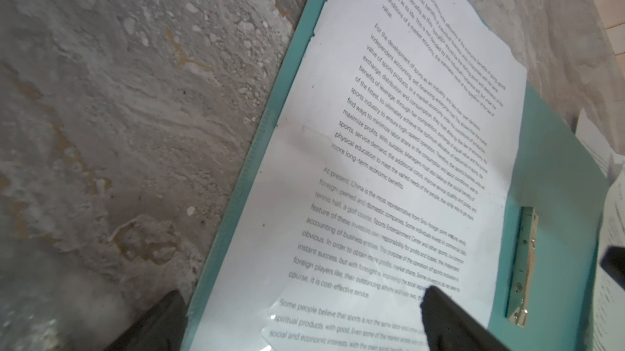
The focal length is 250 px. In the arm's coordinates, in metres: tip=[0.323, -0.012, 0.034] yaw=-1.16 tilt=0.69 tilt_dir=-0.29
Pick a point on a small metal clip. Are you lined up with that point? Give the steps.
Small metal clip: at (524, 267)
Where the gripper would land if lowered vertically: (275, 277)
Error right in the image: about 0.233 m
Error up in the image: about -0.033 m, after correcting for the viewing angle (in raw pixels, the point is above the landing spot)
Image right, in the arm's axes = (cos(yaw), sin(yaw)) = (cos(-1.16), sin(-1.16)) = (0.399, -0.917)
Image up, in the arm's axes = (-sin(yaw), cos(yaw)) = (0.917, 0.399)
Move = error right * image right + error up * image up = 0.233 * (0.399, -0.917) + (-0.033) * (0.917, 0.399) = (0.063, -0.227) m
Goal = tip + move = (0.323, -0.012) + (0.063, -0.227) = (0.386, -0.239) m
Length of the move = sqrt(0.063^2 + (-0.227)^2) = 0.236 m
Lined up (within 0.02 m)? 0.236 >= 0.02, so no
